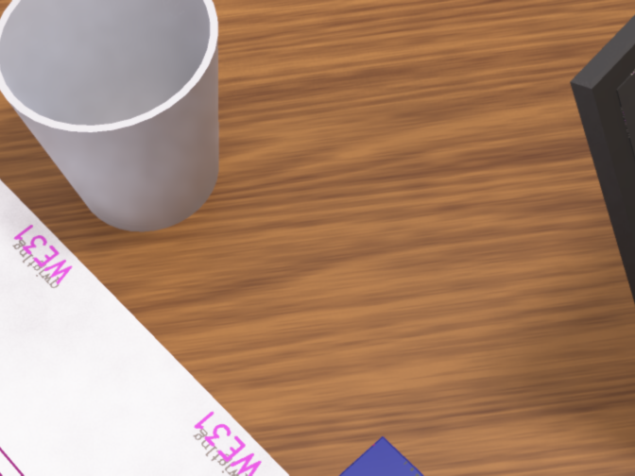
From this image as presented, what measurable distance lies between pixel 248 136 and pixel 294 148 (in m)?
0.022

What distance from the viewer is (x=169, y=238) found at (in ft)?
2.018

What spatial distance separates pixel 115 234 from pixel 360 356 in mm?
124

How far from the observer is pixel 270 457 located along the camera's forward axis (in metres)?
0.558

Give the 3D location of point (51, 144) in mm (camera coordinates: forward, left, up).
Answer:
(553, 104, 37)

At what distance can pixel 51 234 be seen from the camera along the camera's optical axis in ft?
2.038

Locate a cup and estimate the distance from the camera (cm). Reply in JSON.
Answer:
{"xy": [114, 84], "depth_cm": 62.8}

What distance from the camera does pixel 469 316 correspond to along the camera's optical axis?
583 mm

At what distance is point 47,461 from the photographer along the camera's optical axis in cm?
56.5

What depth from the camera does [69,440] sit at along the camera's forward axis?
22.40 inches

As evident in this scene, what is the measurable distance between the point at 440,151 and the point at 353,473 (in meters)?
0.199

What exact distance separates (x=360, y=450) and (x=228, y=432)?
0.176ft

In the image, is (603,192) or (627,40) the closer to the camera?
(627,40)

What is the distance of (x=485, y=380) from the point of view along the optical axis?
56.7 centimetres

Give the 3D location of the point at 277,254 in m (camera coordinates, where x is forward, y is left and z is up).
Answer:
(0.606, 0.017, -0.007)

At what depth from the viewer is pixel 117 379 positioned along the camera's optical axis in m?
0.581
